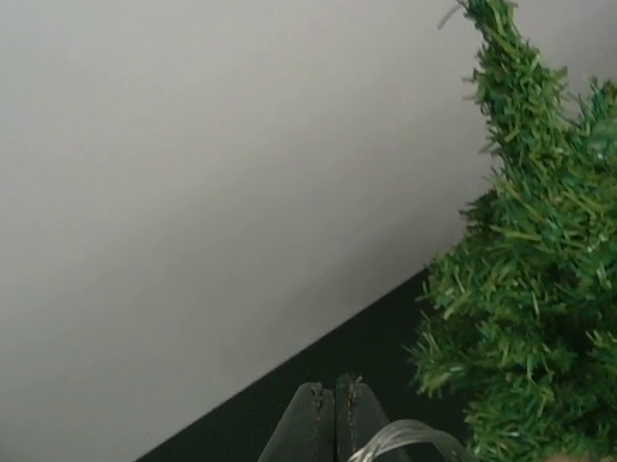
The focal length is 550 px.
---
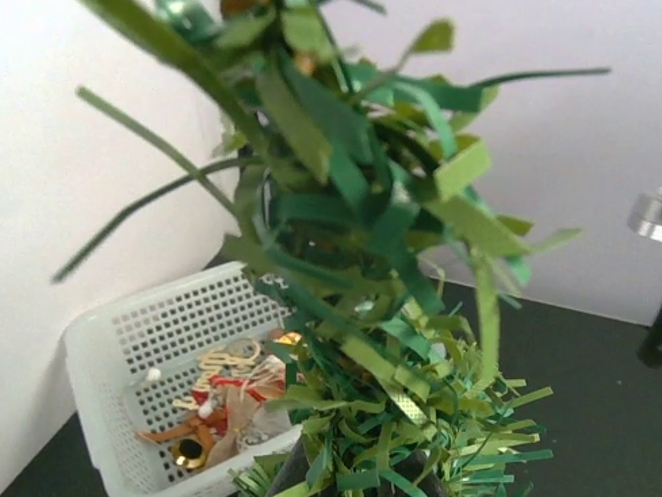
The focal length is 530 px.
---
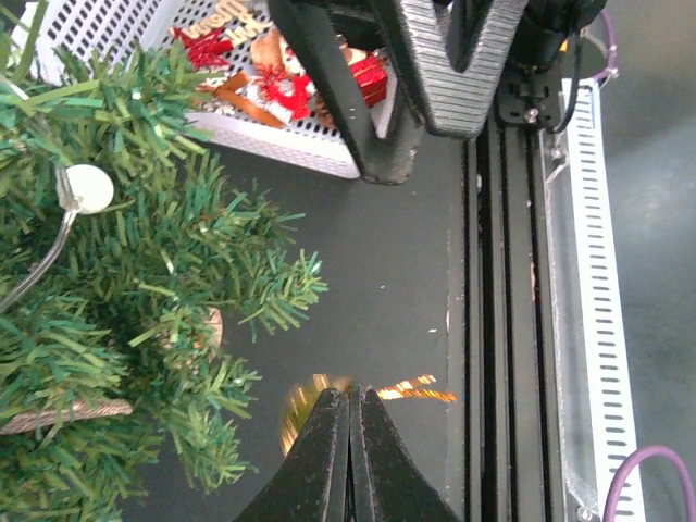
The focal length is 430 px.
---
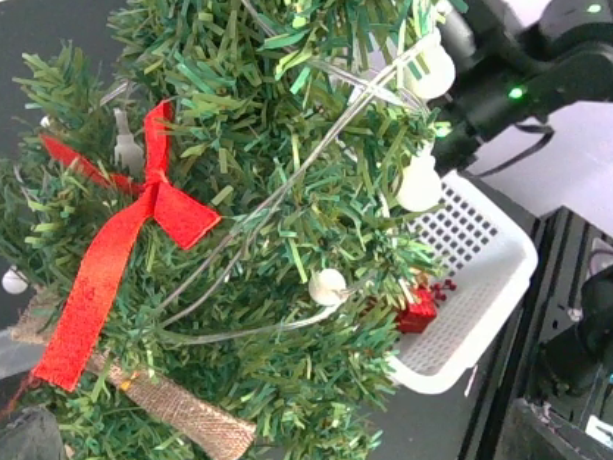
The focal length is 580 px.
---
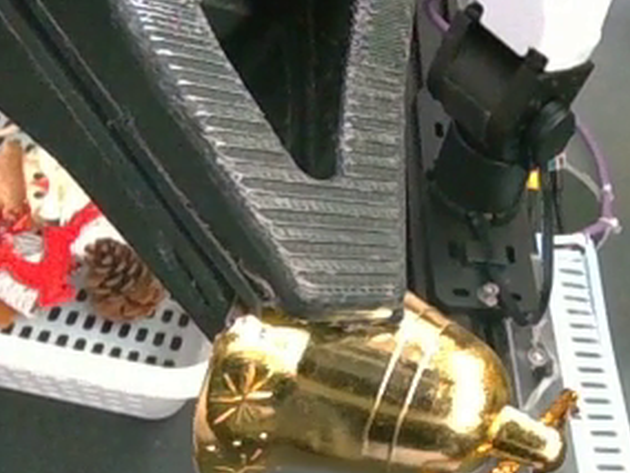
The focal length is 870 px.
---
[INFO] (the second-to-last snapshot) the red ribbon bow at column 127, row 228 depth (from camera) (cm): 16
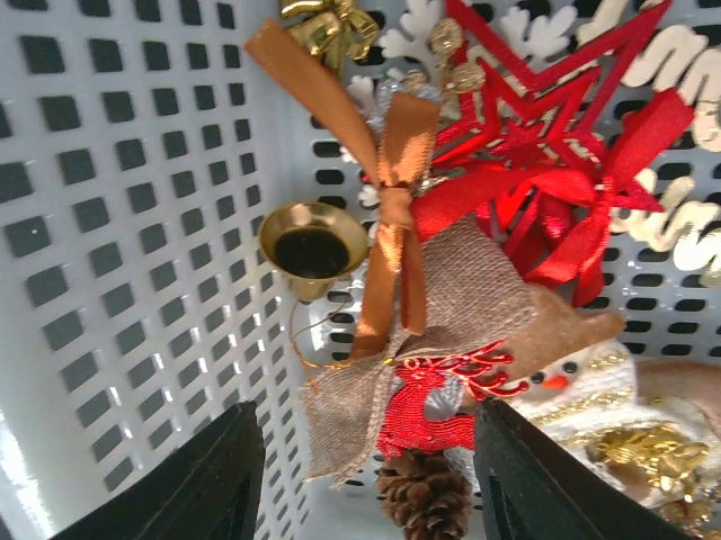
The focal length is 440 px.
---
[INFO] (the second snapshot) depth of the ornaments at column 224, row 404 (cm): 59
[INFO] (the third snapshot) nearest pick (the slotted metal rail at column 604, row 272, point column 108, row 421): point column 108, row 421
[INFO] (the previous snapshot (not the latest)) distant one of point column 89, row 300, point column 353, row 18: point column 89, row 300
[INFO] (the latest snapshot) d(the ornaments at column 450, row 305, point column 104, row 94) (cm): 11
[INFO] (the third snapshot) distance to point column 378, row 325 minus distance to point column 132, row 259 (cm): 23
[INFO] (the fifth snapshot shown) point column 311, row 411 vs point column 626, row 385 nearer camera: point column 311, row 411
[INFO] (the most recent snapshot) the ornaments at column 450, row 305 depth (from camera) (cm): 14
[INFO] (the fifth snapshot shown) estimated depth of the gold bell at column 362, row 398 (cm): 9
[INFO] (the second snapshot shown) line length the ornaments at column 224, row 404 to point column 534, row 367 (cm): 39
